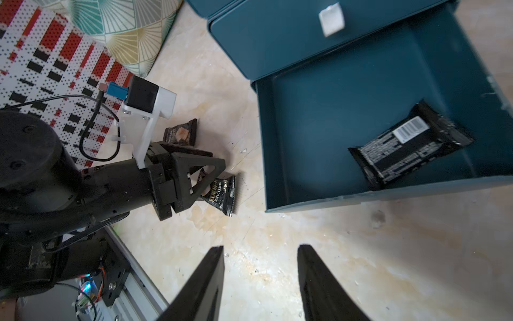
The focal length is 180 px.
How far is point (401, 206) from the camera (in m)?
0.18
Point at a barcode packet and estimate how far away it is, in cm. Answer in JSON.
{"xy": [424, 137], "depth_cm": 17.0}
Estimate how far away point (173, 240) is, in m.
0.30
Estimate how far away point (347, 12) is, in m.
0.14
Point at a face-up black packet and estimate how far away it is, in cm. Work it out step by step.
Position in the image: (218, 195)
Opposite edges: (215, 206), (235, 176)
Apparent span = sqrt((235 - 215)**2 + (206 - 176)**2) = 36 px
Physical span ~ 5.1 cm
Depth = focal length * physical span / apparent span = 180 * 5.1 / 36 = 25.5 cm
